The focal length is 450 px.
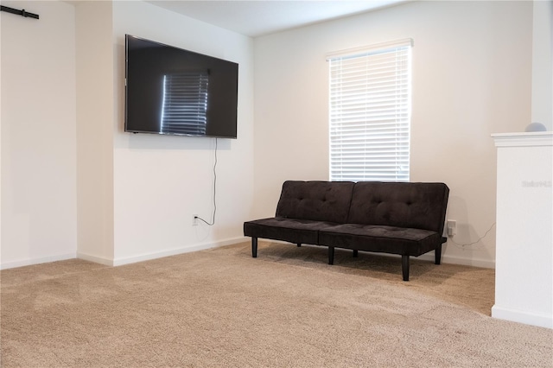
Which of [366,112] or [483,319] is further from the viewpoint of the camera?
[366,112]

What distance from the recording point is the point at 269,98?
219 inches

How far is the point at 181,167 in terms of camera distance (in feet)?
15.8

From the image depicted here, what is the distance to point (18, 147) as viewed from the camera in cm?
416

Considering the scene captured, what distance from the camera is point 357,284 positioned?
3484mm

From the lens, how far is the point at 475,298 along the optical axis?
3.09m

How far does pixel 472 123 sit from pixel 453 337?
94.2 inches

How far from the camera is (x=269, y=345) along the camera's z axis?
2262 mm

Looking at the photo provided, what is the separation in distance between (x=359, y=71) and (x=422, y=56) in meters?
0.67

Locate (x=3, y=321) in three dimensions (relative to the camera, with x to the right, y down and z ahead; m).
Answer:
(-1.59, 0.80, 2.62)

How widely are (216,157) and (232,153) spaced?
0.27m

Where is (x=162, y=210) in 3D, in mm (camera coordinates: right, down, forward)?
(-1177, 271, 4625)

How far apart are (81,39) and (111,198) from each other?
1.65 meters

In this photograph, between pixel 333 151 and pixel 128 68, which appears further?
pixel 333 151

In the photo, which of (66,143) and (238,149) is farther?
(238,149)

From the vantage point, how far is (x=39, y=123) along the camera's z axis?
4305 millimetres

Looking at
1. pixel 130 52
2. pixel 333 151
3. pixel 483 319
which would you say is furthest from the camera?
pixel 333 151

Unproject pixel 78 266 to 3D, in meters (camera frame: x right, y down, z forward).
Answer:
(-1.85, 0.77, 4.20)

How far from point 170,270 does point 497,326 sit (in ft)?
8.54

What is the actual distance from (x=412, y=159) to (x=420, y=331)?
7.67ft

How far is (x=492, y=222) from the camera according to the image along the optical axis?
4031mm

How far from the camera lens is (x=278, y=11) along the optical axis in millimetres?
4707

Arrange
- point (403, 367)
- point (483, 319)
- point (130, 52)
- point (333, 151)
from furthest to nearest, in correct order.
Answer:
point (333, 151) > point (130, 52) > point (483, 319) > point (403, 367)
